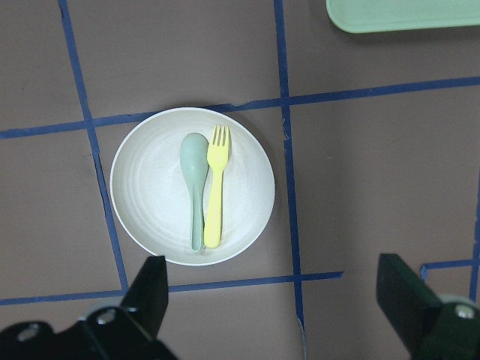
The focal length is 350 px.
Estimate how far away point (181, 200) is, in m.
0.45
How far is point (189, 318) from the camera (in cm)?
50.0
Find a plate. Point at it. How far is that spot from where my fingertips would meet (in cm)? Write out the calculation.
Where the fingertips would meet: at (271, 264), depth ≈ 15.9 cm
Plate: at (151, 200), depth ≈ 45.3 cm
Ahead = object depth - fingertip depth = 45.3 - 15.9 = 29.4 cm
Right of the fingertips ≈ -13.4 cm
Down from the fingertips ≈ -1.1 cm
Straight-line distance = sqrt(ahead^2 + right^2 + down^2) = sqrt(29.4^2 + (-13.4)^2 + (-1.1)^2) = 32.3 cm
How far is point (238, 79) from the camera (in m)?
0.41
